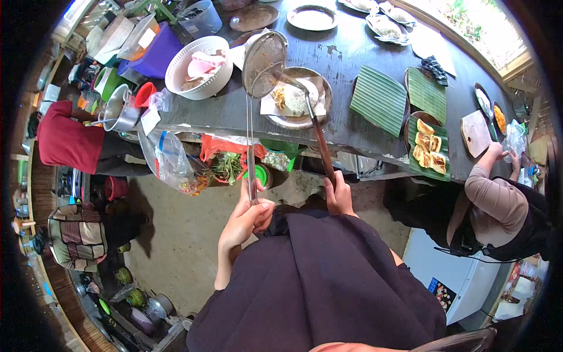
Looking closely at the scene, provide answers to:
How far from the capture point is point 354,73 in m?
0.44

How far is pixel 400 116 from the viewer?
0.40m

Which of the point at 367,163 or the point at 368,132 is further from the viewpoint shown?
the point at 367,163

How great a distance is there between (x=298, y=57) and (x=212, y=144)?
647mm

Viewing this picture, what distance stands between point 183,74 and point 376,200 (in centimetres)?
147.1

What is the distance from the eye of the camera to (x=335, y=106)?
448mm

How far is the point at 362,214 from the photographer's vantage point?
1402 millimetres

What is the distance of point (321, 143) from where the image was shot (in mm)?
375

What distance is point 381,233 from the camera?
1.32 m

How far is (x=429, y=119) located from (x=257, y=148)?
2.583ft

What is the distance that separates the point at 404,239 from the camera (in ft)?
4.21

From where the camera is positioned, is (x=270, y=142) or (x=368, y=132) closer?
(x=368, y=132)

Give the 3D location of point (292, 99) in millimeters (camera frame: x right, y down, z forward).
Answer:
(21, -209, 417)

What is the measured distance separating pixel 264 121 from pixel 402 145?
400 millimetres

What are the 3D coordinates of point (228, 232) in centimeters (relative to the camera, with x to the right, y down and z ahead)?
(-9.1, 8.0, 27.7)

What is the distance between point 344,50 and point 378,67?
123mm

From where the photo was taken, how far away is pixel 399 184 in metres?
1.13

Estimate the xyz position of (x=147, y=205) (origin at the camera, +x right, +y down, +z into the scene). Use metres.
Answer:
(-1.461, 0.236, 1.505)

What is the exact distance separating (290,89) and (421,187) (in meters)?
1.14

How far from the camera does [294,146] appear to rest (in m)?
0.80
